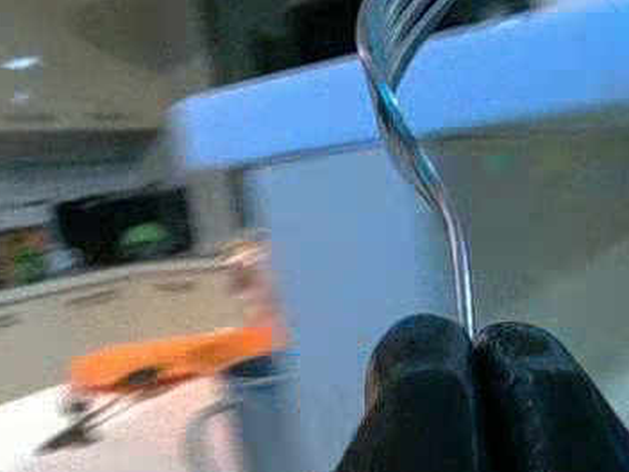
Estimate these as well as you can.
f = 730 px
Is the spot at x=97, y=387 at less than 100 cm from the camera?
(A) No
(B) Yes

B

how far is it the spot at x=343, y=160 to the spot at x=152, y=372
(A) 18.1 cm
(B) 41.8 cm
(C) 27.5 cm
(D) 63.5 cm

D

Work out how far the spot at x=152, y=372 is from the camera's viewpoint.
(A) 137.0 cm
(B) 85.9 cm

B

